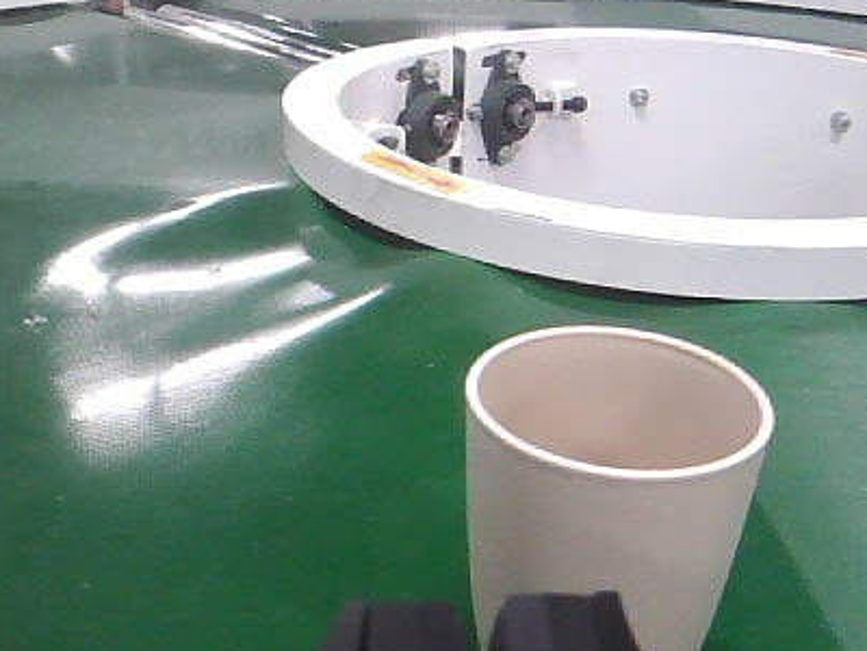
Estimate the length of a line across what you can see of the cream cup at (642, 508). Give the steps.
Actual size ≈ 7.4 cm
Edge pixels: (467, 453), (740, 539)
Apparent size = sqrt((740 - 467)^2 + (539 - 453)^2) = 286 px
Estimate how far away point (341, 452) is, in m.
0.429
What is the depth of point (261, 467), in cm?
41.6
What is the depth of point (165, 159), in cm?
75.3
